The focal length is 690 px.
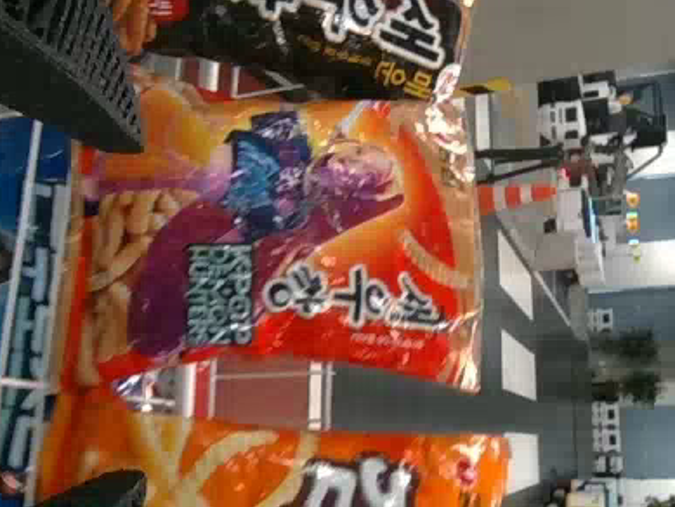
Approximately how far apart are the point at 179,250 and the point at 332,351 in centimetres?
8.8

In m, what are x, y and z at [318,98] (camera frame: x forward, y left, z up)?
(0.419, 0.010, 0.092)

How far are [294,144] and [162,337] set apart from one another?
4.59 inches

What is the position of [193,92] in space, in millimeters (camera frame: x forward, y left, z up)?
(372, 73, 83)

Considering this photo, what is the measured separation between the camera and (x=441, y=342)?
353mm

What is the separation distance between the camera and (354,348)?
34.2 centimetres

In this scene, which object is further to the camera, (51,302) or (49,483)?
(51,302)

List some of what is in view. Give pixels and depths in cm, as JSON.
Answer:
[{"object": "red-orange Saewookkang bag", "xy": [281, 237], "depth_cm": 34.4}]

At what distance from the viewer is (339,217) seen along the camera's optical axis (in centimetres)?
35.2

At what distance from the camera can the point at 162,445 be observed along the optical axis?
0.314 metres

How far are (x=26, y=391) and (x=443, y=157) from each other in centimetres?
26.6

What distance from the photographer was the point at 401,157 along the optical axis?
1.229ft

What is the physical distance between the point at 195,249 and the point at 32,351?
0.444ft

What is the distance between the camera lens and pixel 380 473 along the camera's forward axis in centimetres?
32.1

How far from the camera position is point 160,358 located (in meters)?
0.335

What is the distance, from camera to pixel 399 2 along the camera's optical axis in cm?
39.6
